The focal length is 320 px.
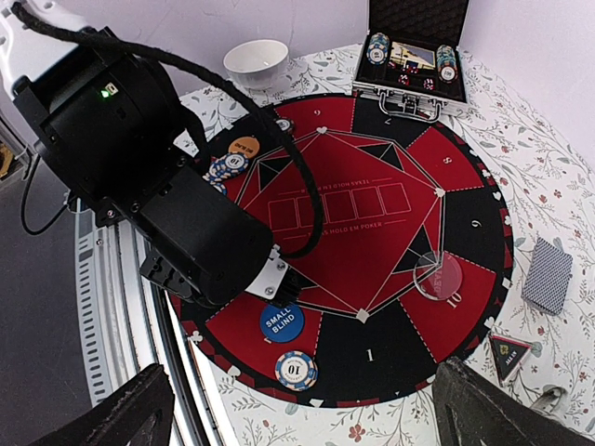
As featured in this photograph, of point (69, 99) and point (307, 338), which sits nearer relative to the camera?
point (69, 99)

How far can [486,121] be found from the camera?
1.564ft

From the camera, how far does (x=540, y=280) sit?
1.011 ft

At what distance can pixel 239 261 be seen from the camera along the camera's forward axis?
0.568ft

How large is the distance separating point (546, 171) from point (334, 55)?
47.1 centimetres

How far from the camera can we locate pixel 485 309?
0.32 metres

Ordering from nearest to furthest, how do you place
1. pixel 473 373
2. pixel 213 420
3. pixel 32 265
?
pixel 473 373 → pixel 213 420 → pixel 32 265

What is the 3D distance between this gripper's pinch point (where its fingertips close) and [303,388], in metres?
0.23

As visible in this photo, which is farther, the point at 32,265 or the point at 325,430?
the point at 32,265

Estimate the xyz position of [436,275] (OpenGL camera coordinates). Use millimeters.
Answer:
(161, -64, -345)

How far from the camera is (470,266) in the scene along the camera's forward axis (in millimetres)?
349

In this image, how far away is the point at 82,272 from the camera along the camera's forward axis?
38.8cm

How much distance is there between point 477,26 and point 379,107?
0.36 m

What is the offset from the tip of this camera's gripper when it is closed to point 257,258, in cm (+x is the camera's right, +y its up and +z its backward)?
(-2.7, 3.0, -9.6)

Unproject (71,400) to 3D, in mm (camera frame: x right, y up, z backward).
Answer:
(-299, -236, -293)

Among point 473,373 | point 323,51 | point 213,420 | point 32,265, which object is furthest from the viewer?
point 323,51

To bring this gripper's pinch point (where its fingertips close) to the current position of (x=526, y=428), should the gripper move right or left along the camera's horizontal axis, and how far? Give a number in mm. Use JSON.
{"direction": "right", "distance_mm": 50}

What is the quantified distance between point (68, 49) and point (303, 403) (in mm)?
352

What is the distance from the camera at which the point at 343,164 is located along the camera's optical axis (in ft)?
1.45

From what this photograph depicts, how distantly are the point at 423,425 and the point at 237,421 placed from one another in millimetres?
197

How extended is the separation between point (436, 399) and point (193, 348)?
0.990ft

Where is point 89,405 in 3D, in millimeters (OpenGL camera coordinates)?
(-264, -233, -291)

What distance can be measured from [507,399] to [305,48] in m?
0.74

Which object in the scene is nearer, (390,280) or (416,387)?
(416,387)

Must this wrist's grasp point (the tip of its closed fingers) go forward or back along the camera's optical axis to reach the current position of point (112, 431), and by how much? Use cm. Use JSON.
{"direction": "back", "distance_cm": 3.5}

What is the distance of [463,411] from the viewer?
76mm

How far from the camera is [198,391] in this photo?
30.5 centimetres
